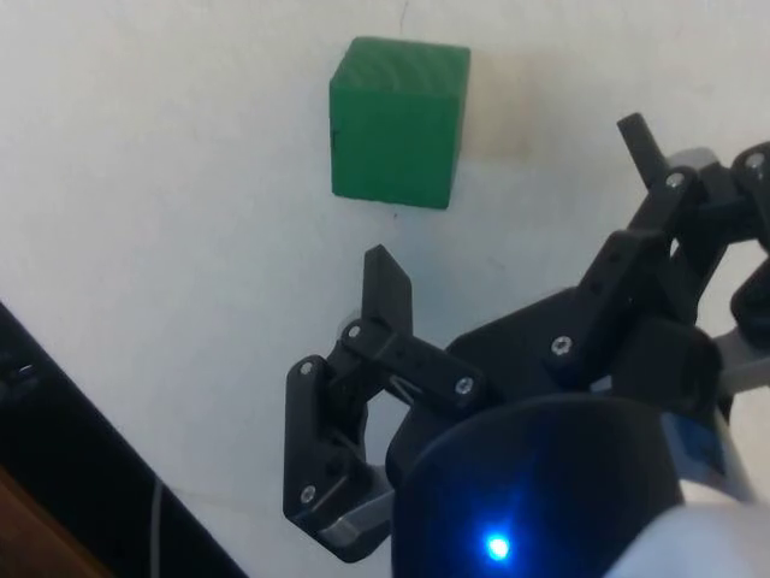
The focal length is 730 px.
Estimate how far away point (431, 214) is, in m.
0.358
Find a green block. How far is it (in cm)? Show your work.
Position in the image: (397, 121)
Edge pixels: (385, 202), (403, 42)
Apparent size = √((403 - 385)² + (202 - 42)²) = 161 px
Real size ≈ 6.6 cm
Depth = focal length · real size / apparent size = 730 · 6.6 / 161 = 29.9 cm
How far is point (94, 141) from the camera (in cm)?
36.4
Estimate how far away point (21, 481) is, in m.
0.674
